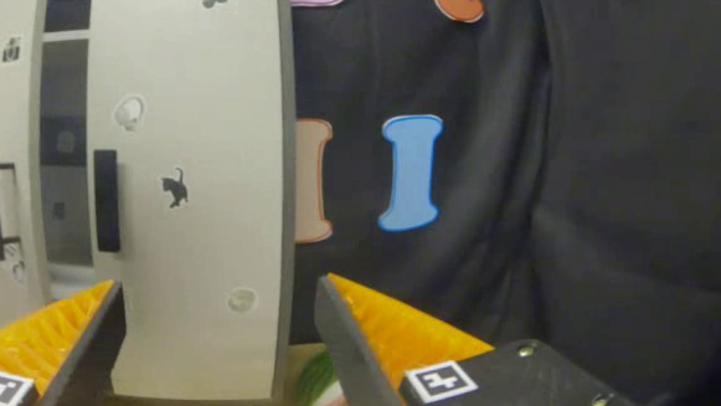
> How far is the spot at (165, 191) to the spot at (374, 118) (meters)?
It's about 0.592 m.
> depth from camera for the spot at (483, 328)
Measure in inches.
48.8 in.
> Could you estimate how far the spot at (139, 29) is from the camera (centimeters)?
41.0 cm from the camera.
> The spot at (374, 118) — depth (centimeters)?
It's 93.8 cm away.
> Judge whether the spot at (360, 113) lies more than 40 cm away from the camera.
Yep.
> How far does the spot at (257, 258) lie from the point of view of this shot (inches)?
The spot at (257, 258) sits about 20.8 in away.
